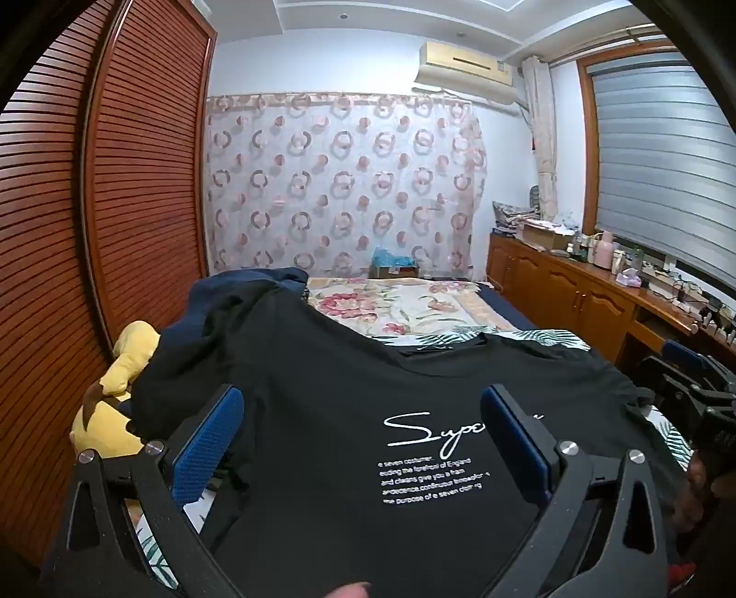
<question>How far into the scene is the black T-shirt seen at (414, 460), counting from the camera?
A. 1108 millimetres B. 237 millimetres C. 109 millimetres D. 512 millimetres</question>
<answer>B. 237 millimetres</answer>
<question>Find the distance between the black T-shirt seen at (414, 460) and the dark blue garment seen at (207, 294).
A. 325 millimetres B. 617 millimetres</question>
<answer>A. 325 millimetres</answer>
<question>Checking: how far is the spot at (334, 433) from my camera right now?
A. 180 millimetres B. 261 millimetres C. 380 millimetres</question>
<answer>B. 261 millimetres</answer>
